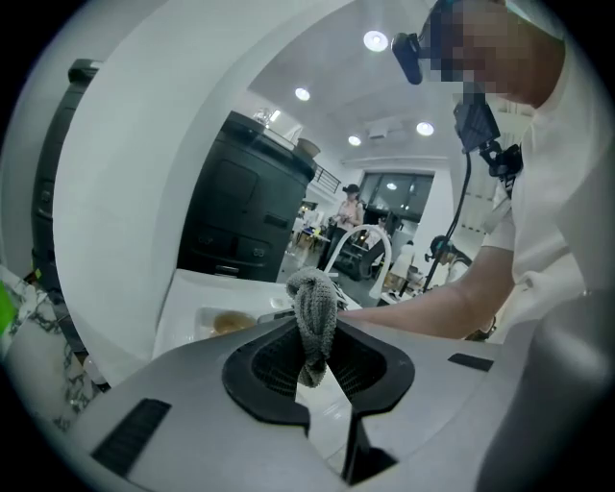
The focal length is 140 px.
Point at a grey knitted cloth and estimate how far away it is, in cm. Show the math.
Location: (317, 325)
Endpoints: (298, 329), (336, 323)
Size in pixels = √((336 - 298)² + (329 - 323)²) = 38 px
Actual size ≈ 2.3 cm
Depth = focal length × actual size / size in pixels = 140 × 2.3 / 38 = 8.5 cm
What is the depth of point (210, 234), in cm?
49.6
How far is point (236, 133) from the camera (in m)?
0.42
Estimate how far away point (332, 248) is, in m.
1.95
